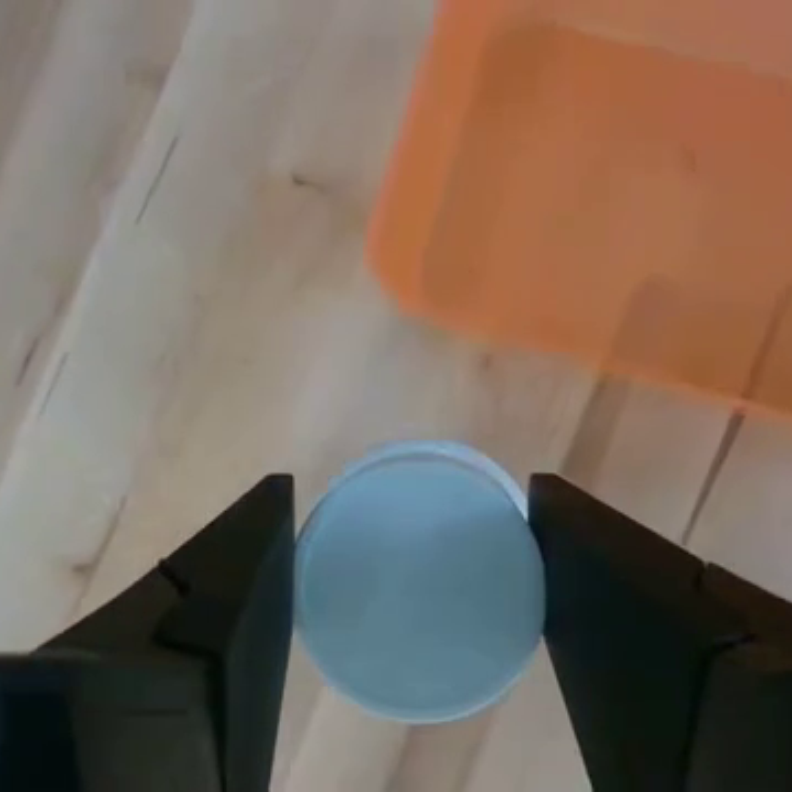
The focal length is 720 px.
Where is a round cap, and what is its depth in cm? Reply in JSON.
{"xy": [419, 577], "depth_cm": 9.4}
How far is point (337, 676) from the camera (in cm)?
9.5
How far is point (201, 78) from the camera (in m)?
0.25
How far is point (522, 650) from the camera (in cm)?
9.3
